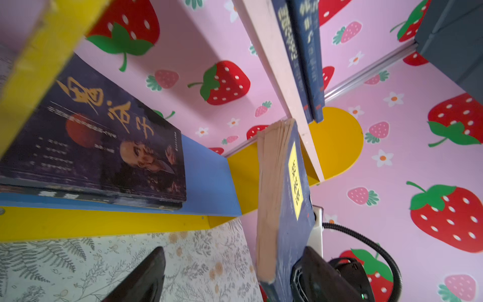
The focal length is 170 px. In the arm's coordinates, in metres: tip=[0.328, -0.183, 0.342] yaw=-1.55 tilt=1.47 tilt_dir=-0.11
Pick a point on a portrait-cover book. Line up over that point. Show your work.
Portrait-cover book: pixel (104, 146)
Spot straight below the gripper: below the image
Offset right in the image: about -0.083 m
Offset up in the image: about 0.138 m
Image right, in the arm's axes = (cos(yaw), sin(yaw)) = (cos(-1.55), sin(-1.55)) = (0.021, -1.000)
Image up, in the arm's axes = (-sin(yaw), cos(yaw)) = (1.000, 0.021)
Move = offset right * image right + offset up * image up = -0.083 * (0.021, -1.000) + 0.138 * (1.000, 0.021) = (0.136, 0.086) m
Target = tip + move = (0.328, -0.183) + (0.136, 0.086) = (0.464, -0.097) m
Distance to move = sqrt(0.136^2 + 0.086^2) = 0.161 m
Lined up to begin with (within 0.02 m)? 0.161 >= 0.02, so no
